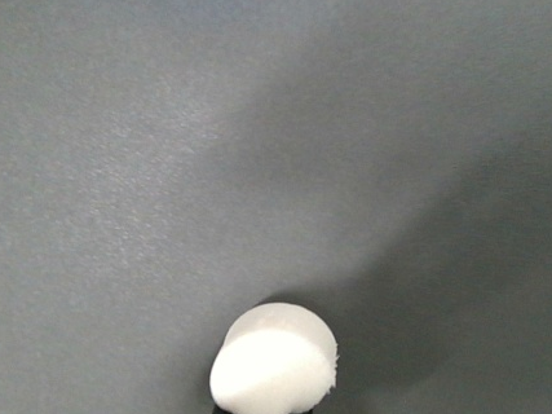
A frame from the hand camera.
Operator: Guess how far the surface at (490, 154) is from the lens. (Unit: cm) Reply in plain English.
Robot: The depth of the surface at (490, 154) is 16.3 cm.
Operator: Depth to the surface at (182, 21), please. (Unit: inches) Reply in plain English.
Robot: The depth of the surface at (182, 21) is 6.4 in.
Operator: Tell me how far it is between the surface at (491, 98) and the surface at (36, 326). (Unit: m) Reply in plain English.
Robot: The straight-line distance between the surface at (491, 98) and the surface at (36, 326) is 0.171 m.
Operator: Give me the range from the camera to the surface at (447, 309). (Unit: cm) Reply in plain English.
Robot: Relative to the camera, the surface at (447, 309) sits at a depth of 16.8 cm.
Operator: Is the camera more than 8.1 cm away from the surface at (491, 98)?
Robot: yes
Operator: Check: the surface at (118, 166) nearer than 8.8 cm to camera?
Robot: no
